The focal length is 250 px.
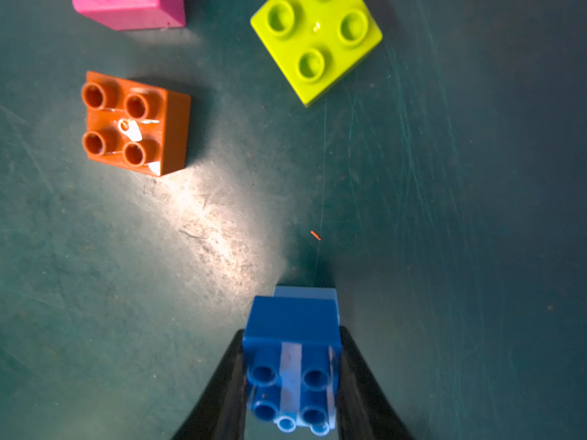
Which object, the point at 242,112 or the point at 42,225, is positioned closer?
the point at 242,112

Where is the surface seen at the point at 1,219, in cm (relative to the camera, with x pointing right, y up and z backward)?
(-15.8, 0.0, -12.7)

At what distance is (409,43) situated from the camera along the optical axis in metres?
0.095

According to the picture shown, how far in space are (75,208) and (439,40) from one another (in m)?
0.180

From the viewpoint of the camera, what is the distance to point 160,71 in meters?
0.102

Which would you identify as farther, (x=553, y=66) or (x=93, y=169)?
(x=93, y=169)

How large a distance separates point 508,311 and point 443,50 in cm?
11.5

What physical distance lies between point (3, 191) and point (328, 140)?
0.168 m

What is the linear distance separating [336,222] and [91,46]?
130 millimetres

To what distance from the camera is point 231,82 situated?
0.102m

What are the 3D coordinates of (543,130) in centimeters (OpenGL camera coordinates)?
(10.0, 3.3, -10.2)

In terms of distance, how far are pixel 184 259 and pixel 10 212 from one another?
97mm

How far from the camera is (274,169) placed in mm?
111

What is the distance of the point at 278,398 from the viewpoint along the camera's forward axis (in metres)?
0.084

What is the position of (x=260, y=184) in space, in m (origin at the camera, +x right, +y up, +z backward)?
(-0.016, 0.016, -0.114)

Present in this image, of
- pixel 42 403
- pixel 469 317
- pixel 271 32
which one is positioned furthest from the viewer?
pixel 42 403

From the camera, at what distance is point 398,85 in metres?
0.100

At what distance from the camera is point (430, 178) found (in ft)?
0.357

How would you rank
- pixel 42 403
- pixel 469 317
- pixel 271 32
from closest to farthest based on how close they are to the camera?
1. pixel 271 32
2. pixel 469 317
3. pixel 42 403

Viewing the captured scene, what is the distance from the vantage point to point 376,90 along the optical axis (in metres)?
0.100

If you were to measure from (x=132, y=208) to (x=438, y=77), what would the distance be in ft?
0.484

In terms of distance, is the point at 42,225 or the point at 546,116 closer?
the point at 546,116

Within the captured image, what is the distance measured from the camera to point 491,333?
0.128 metres
